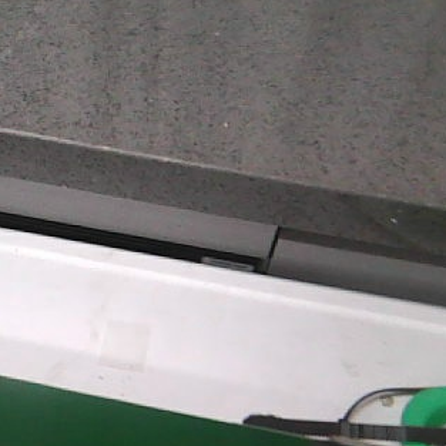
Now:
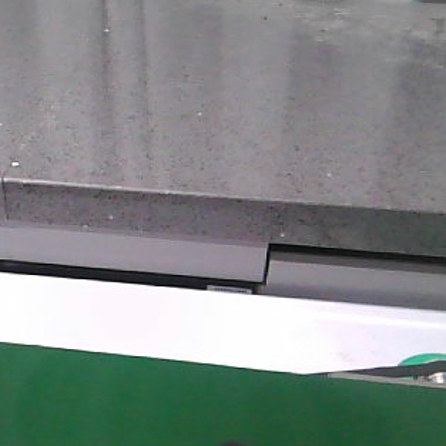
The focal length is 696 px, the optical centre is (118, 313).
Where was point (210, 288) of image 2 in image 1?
[205, 261]
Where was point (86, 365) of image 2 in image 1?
[49, 407]
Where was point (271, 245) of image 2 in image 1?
[282, 228]
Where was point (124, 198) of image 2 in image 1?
[113, 162]
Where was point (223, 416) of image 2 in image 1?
out of view
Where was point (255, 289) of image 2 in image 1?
[257, 266]
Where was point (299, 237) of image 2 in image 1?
[318, 224]
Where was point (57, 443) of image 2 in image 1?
out of view
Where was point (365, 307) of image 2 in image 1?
[381, 301]
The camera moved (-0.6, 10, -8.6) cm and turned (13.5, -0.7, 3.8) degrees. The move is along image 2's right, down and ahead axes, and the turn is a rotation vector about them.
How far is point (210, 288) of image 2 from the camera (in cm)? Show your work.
Same point in image 1: (205, 261)
Lens distortion: small
Corrected for the turn = (205, 261) rotated by (-13.5, 0.7, -3.8) degrees = (216, 420)
Parallax in y = 420 - 288 = 132 px
Pixels from centre = 420 - 313 = 107 px
Depth = (focal length * move down - pixels from centre * move ahead) / parallax = (696 * 10 - 107 * (-8.6)) / 132 = (6960 - (-920.2)) / 132 = 7880.2 / 132 = 59.7 cm
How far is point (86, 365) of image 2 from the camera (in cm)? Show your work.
Same point in image 1: (49, 407)
Lens distortion: small
Corrected for the turn = (49, 407) rotated by (-13.5, 0.7, -3.8) degrees = (66, 587)
Parallax in y = 587 - 365 = 222 px
Pixels from centre = 587 - 313 = 274 px
Depth = (focal length * move down - pixels from centre * move ahead) / parallax = (696 * 10 - 274 * (-8.6)) / 222 = (6960 - (-2356.4)) / 222 = 9316.4 / 222 = 42.0 cm
